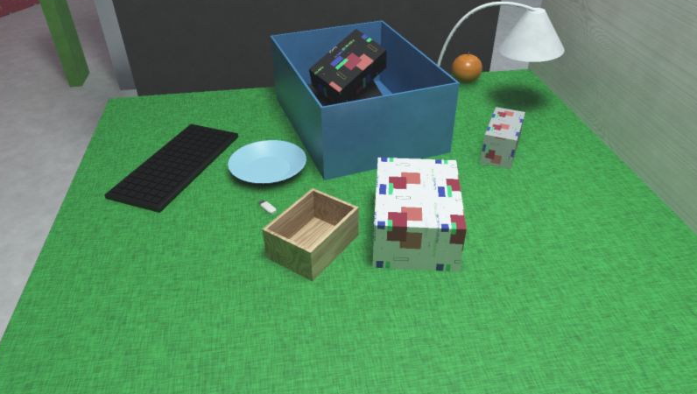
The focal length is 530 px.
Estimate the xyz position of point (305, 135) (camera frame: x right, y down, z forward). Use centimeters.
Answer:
(-9.7, -13.8, 119.1)

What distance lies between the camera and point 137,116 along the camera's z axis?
4.407ft

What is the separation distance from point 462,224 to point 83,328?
0.61 m

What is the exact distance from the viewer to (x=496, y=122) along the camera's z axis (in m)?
1.16

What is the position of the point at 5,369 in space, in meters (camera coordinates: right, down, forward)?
(-0.486, 0.244, 0.758)

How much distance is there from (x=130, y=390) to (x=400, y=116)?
0.69 m

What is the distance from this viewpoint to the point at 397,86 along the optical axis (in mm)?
1387

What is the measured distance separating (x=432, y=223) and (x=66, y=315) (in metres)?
0.59

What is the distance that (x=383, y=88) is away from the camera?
145.0cm

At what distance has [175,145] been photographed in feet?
3.94

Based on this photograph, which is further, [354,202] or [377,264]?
[354,202]

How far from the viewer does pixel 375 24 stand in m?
1.39

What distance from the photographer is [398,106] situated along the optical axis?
107.6 cm

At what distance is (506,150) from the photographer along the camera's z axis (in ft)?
3.69

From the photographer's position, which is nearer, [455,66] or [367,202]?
[367,202]

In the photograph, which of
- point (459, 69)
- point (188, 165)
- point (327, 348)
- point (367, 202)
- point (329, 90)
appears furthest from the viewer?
point (459, 69)

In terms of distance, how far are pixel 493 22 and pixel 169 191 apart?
1253 mm
